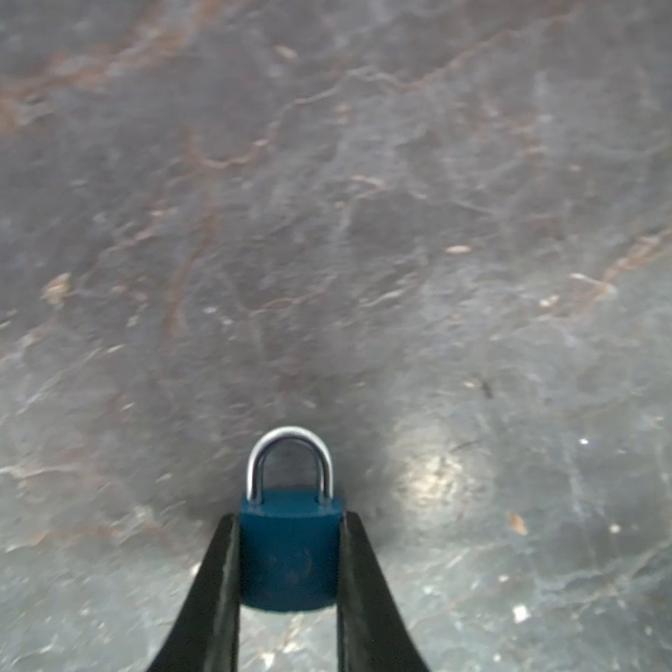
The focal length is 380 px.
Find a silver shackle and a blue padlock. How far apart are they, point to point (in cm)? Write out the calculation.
Silver shackle: at (301, 435), depth ≈ 9.6 cm
Blue padlock: at (289, 519), depth ≈ 8.7 cm
Difference across the image ≈ 1.6 cm
Depth difference = 9.6 - 8.7 = 0.9 cm
Total distance = √(difference across the image² + depth difference²) = √(1.6² + 0.9²) = 1.8 cm
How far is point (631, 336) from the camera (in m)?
0.09
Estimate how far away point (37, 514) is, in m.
0.10
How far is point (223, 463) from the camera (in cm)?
9.8
